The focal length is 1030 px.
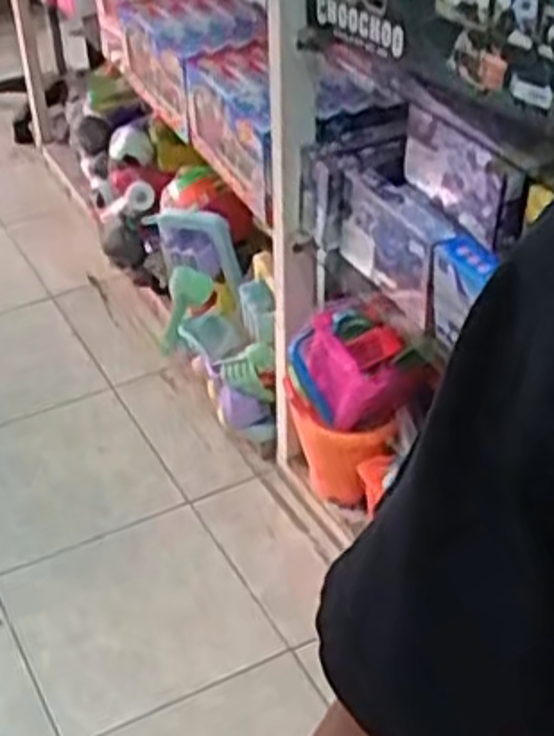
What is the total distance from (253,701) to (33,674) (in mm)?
362

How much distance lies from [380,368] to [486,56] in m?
0.517

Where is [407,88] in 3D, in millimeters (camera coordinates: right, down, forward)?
(158, -339, 1291)

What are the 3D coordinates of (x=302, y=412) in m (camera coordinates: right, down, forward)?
(0.039, 0.072, 1.631)

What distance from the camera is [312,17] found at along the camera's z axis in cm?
134.3

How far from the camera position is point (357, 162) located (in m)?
1.465

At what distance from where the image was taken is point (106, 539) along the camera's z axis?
72.41 inches

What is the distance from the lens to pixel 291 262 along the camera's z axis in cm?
158.8

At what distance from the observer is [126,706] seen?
1.552 m

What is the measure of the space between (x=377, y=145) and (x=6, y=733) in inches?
41.04

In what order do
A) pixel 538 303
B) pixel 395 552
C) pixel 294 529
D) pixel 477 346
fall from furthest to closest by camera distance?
pixel 294 529
pixel 395 552
pixel 477 346
pixel 538 303

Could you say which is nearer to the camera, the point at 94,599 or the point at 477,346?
the point at 477,346

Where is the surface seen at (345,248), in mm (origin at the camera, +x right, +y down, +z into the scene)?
(98, -173, 1517)

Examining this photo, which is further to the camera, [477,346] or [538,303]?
[477,346]

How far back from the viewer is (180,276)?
6.370ft

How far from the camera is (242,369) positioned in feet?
5.967

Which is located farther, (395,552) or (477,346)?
(395,552)

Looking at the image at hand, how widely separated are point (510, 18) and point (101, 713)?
1.120 meters

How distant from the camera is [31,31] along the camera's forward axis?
94.94 inches

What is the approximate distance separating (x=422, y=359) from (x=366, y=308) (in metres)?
0.127

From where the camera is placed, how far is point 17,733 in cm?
152.0

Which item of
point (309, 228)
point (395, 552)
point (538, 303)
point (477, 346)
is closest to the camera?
point (538, 303)

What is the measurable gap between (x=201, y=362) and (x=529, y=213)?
34.72 inches
